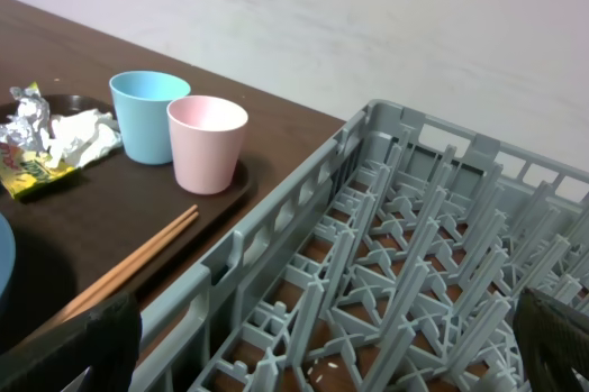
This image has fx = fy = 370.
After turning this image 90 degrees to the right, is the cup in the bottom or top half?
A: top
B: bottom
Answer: A
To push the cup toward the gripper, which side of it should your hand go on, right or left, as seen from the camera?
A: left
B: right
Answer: A
